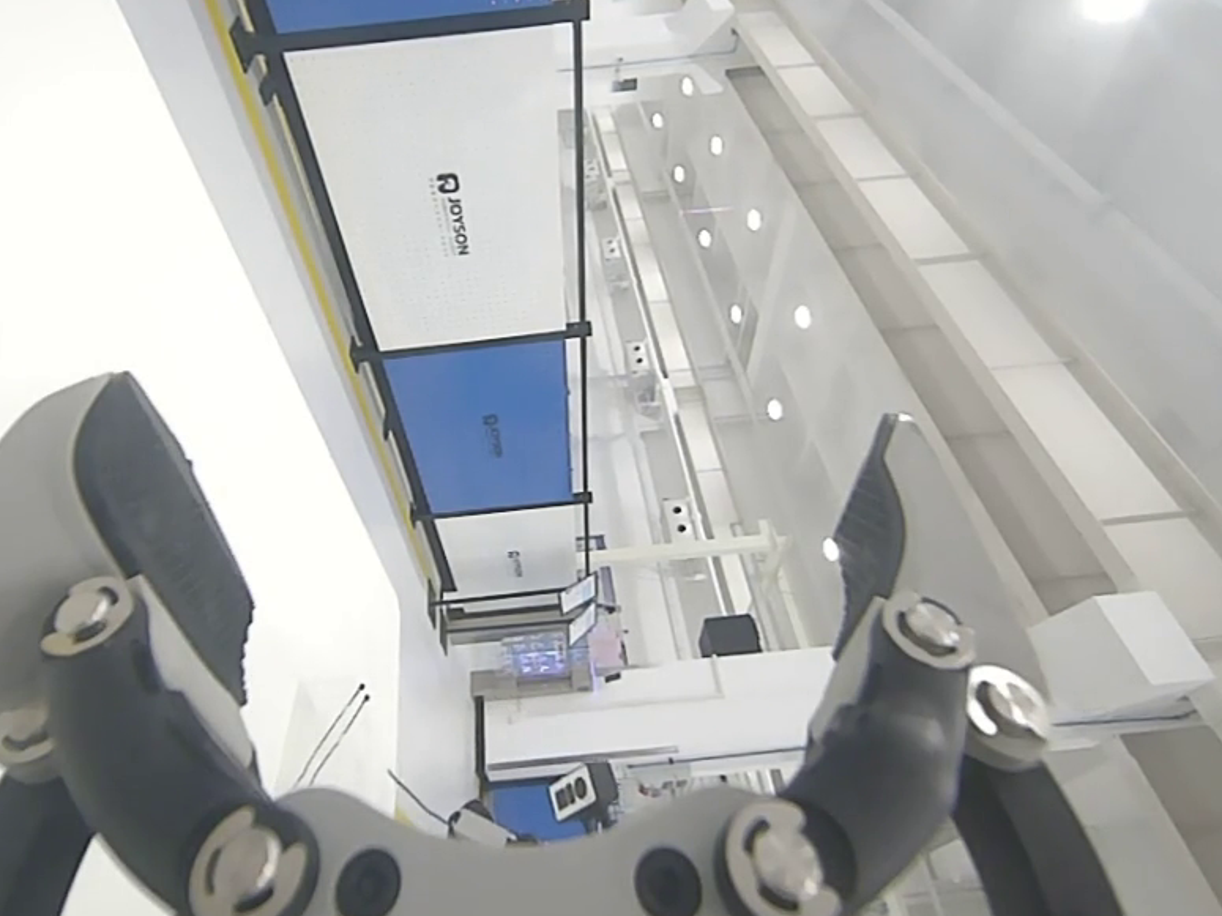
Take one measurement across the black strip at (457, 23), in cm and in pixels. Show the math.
Real span ≈ 105.9 cm
Edges: (252, 47), (591, 8)
Apparent span = √((591 - 252)² + (47 - 8)²) = 341 px
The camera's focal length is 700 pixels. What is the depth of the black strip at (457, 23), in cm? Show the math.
Depth = focal length · real span / apparent span = 700 · 105.9 / 341 = 217.4 cm
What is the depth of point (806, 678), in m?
4.330
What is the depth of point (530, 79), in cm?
228.7
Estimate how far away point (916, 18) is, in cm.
527.5
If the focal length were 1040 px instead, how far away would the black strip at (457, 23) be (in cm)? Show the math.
Depth = focal length · real span / apparent span = 1040 · 105.9 / 341 = 323.0 cm
